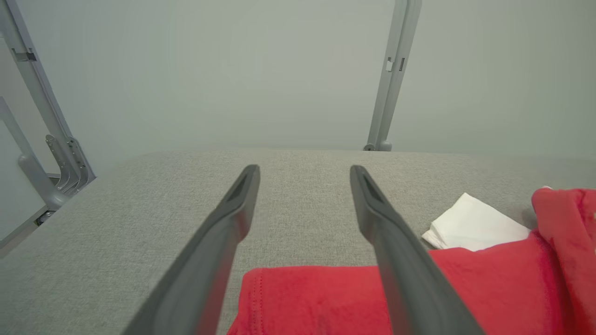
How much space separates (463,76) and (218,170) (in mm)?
714

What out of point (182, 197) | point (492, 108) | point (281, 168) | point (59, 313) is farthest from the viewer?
point (492, 108)

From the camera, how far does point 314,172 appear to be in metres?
0.352

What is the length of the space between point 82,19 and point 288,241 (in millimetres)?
762

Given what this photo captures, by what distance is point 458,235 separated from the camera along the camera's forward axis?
24.6 cm

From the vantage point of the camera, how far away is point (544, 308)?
0.168 metres

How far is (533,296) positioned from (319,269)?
0.588 ft

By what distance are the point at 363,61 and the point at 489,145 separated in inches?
21.35

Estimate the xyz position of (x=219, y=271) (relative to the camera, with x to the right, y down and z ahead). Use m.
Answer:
(-0.023, 0.033, 0.067)

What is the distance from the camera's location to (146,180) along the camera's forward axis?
33.3 centimetres

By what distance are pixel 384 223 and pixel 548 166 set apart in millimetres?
563

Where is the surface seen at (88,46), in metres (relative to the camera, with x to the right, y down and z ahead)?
(-0.559, -0.301, 0.575)

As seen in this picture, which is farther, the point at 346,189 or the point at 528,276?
the point at 346,189

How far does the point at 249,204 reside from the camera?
0.088 m

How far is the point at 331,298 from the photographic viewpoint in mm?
166

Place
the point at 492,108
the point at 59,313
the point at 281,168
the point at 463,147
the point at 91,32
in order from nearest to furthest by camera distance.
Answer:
1. the point at 59,313
2. the point at 281,168
3. the point at 91,32
4. the point at 492,108
5. the point at 463,147

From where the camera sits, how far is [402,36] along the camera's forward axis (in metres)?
0.590

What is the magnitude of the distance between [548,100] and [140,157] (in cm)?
112.2

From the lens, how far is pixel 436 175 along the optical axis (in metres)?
0.360

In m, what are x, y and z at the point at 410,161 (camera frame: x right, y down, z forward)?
(0.199, 0.003, 0.400)

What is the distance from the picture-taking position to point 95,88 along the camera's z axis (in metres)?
0.635

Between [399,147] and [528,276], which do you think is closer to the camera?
[528,276]
